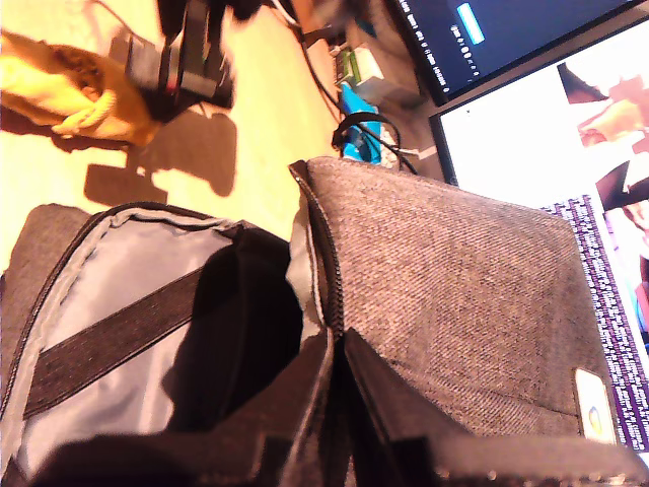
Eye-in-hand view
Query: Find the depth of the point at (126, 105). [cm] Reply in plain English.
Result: About 34.7 cm.
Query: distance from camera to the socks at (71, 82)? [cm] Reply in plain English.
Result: It's roughly 31.8 cm from the lens.
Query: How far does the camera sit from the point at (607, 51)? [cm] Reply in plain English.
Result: Maybe 49.5 cm.
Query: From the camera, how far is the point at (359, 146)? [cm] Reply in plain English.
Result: That's 62.8 cm.
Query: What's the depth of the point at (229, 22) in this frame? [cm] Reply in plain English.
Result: Maybe 52.8 cm.
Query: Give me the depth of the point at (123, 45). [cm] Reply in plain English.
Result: Approximately 41.4 cm.
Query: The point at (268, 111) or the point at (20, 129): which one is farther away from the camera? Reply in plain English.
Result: The point at (268, 111) is more distant.
